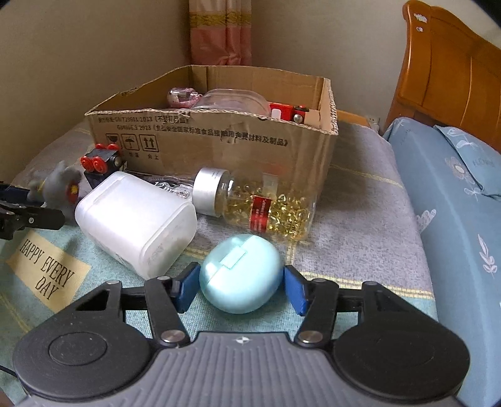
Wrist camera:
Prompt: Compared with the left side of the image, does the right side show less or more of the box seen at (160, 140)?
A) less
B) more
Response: A

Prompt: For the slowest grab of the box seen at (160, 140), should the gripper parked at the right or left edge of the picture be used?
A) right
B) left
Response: A

